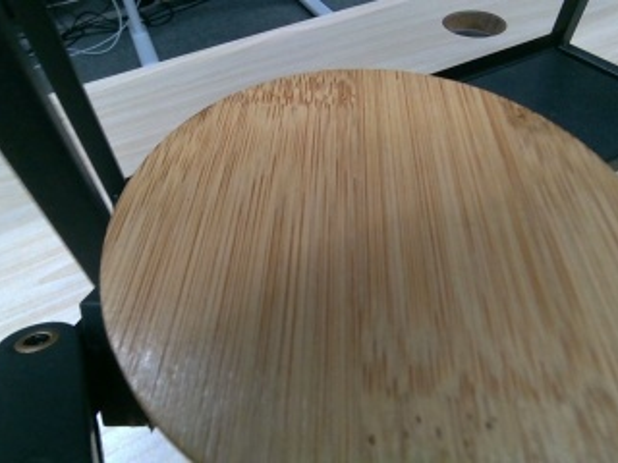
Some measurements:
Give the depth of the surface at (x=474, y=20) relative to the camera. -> About 35.9 centimeters.
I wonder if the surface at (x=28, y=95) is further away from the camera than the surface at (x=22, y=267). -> No.
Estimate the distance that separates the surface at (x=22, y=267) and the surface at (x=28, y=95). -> About 17.0 centimeters.
